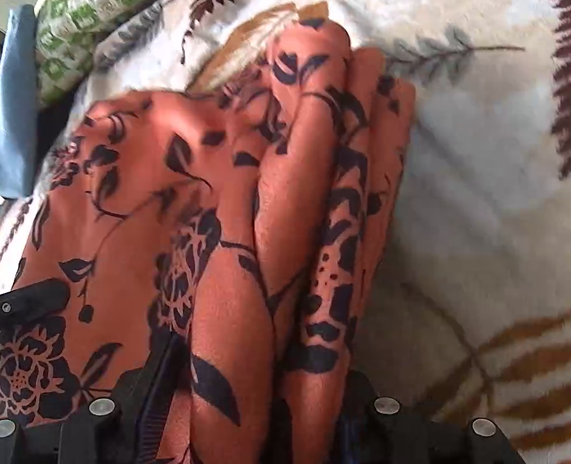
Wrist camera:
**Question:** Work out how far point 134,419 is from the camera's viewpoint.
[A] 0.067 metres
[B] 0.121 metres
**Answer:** [A]

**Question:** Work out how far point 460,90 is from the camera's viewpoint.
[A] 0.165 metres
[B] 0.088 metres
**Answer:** [A]

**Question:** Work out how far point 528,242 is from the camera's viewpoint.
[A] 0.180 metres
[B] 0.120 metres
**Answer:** [B]

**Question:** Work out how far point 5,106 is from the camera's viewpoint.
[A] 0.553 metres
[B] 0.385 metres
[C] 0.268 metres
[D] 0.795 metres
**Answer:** [B]

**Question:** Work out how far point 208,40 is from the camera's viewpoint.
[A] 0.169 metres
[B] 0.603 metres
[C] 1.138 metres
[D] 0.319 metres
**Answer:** [D]

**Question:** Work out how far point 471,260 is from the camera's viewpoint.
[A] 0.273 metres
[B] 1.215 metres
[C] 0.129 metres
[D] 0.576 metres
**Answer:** [C]

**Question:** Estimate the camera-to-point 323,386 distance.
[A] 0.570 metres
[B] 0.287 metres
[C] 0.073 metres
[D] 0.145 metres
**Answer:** [C]

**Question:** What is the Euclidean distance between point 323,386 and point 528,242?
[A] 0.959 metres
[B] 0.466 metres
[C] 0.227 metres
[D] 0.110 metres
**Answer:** [D]

